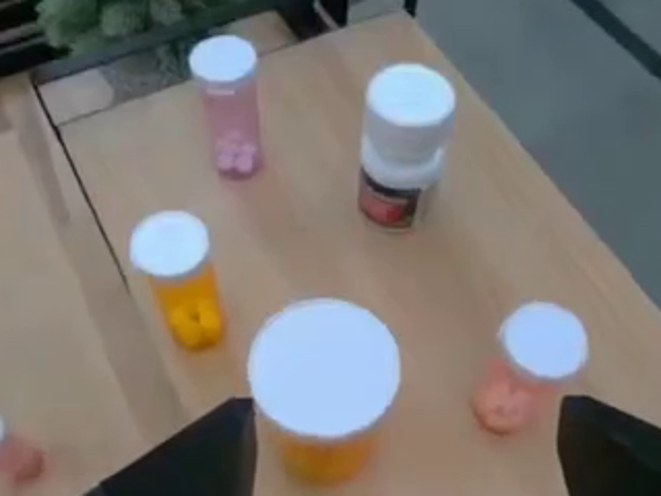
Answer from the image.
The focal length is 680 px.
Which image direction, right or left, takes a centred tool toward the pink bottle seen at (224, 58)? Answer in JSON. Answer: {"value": "left"}
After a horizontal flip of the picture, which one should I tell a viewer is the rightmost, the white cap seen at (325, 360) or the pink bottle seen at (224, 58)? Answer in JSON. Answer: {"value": "the pink bottle"}
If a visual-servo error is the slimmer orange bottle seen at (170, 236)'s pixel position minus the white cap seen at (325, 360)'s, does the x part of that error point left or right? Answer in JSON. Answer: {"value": "left"}
